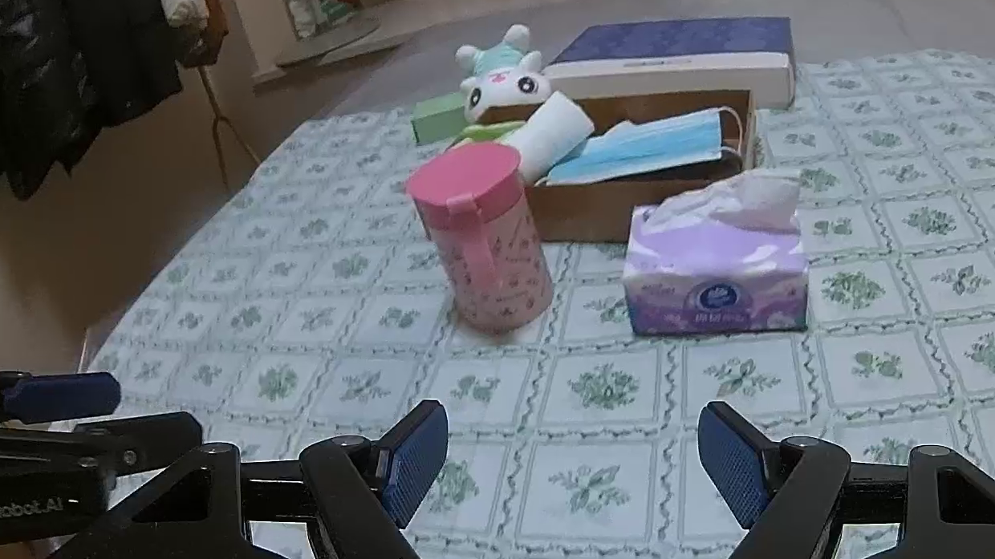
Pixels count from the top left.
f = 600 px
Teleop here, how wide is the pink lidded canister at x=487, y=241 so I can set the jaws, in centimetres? Maybe 8 centimetres.
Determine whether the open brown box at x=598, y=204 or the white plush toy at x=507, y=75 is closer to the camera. The open brown box is in front.
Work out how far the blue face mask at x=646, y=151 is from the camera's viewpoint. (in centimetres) It's 59 centimetres away.
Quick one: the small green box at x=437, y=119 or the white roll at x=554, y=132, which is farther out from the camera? Farther: the small green box
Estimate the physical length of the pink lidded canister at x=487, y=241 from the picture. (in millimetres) I'd say 162 millimetres.
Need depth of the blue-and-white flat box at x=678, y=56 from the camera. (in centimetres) The camera is 80 centimetres from the blue-and-white flat box at x=678, y=56.
